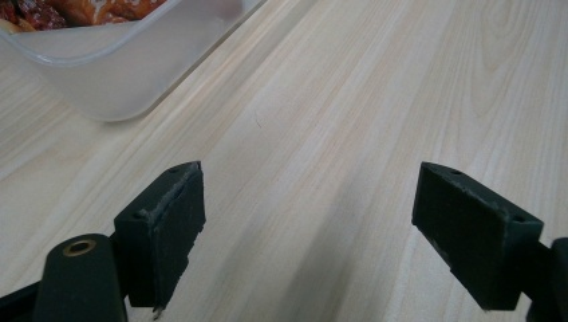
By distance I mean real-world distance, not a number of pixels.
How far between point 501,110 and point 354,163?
0.104 m

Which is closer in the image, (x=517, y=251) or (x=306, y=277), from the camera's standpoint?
(x=517, y=251)

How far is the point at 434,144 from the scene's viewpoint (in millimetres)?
162

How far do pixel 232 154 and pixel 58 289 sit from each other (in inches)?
4.08

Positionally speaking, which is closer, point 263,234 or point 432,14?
point 263,234

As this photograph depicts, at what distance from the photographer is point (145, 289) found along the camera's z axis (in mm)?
67

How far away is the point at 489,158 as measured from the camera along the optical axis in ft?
0.524

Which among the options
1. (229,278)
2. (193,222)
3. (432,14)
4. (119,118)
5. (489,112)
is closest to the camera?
(193,222)

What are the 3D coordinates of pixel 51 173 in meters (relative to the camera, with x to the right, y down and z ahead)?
(-0.112, 0.006, 0.139)

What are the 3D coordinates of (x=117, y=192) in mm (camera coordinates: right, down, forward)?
(-79, 15, 137)

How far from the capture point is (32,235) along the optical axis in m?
0.126

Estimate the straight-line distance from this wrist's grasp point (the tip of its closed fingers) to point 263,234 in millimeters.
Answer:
38

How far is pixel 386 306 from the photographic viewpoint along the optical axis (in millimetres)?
123

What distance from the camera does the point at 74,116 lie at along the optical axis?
6.08 inches

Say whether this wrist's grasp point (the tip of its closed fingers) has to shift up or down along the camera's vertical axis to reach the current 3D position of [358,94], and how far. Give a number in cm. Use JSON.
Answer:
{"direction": "up", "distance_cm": 4.7}

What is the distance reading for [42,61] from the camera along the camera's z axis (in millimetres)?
100

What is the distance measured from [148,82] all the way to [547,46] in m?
0.266

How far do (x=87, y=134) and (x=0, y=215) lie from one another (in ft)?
0.163

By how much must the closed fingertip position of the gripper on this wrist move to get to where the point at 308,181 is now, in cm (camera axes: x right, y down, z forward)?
(0.3, 0.3, 3.3)

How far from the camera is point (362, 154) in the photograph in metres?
0.156

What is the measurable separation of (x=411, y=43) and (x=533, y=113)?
8.6 centimetres

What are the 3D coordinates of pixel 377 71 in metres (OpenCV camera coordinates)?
(0.059, -0.057, 0.184)

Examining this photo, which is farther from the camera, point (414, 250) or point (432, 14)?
point (432, 14)

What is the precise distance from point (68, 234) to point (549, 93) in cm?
28.3

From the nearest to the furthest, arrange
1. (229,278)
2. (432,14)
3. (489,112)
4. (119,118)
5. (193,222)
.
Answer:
(193,222) → (229,278) → (119,118) → (489,112) → (432,14)

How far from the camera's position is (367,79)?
18.0 centimetres

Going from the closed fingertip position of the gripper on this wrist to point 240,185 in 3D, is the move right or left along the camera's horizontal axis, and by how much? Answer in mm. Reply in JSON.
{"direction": "left", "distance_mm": 31}
